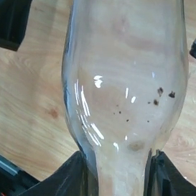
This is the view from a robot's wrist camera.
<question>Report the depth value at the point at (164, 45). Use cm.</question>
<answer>Approx. 12.5 centimeters</answer>
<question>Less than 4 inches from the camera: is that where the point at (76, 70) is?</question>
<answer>No</answer>
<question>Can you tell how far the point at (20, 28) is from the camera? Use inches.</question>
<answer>Approx. 15.2 inches</answer>
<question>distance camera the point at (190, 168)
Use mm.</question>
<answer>Approx. 372 millimeters</answer>
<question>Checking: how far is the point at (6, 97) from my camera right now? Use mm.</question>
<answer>Approx. 530 millimeters</answer>
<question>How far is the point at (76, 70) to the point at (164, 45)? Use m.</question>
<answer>Approx. 0.037 meters</answer>
